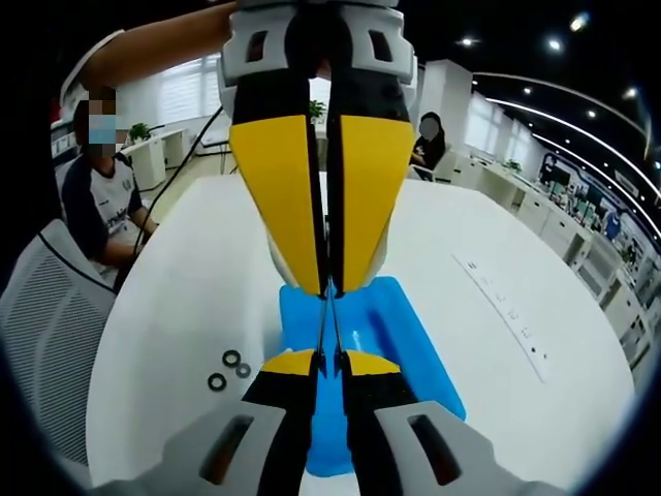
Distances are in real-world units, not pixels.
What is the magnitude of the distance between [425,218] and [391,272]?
242 millimetres

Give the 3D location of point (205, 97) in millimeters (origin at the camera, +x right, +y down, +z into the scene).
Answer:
(-2381, -2914, 2792)

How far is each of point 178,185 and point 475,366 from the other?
336.6 cm

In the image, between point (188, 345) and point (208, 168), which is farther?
point (208, 168)

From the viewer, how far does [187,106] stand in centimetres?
276.3

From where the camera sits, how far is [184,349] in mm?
174

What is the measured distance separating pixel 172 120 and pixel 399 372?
16.062ft

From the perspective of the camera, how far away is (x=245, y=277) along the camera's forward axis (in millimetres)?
273

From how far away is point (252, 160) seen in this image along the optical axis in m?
0.049

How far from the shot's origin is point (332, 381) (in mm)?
176

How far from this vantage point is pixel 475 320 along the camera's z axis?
0.813 feet

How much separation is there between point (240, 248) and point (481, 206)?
2.641 ft

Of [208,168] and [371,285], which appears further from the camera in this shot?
[208,168]

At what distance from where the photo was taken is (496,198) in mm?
2353

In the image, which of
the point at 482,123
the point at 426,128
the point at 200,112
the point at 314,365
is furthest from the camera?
the point at 482,123

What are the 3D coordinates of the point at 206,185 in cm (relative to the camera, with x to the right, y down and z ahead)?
(-35.2, -18.9, 51.6)

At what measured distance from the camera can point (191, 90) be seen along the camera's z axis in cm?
258.9

